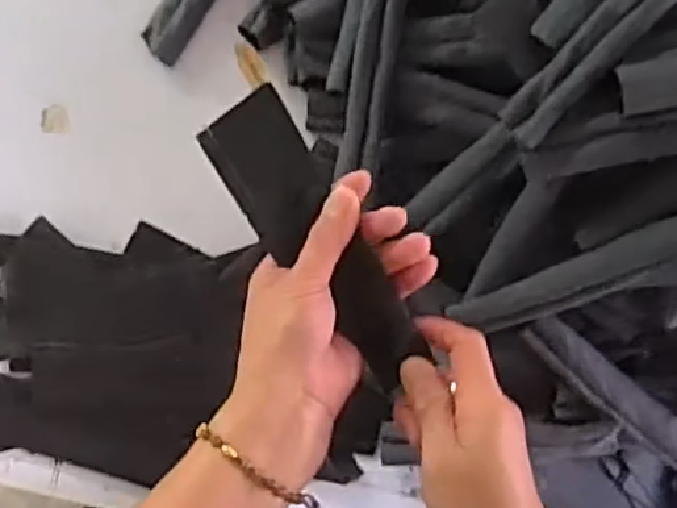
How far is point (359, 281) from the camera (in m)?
0.439
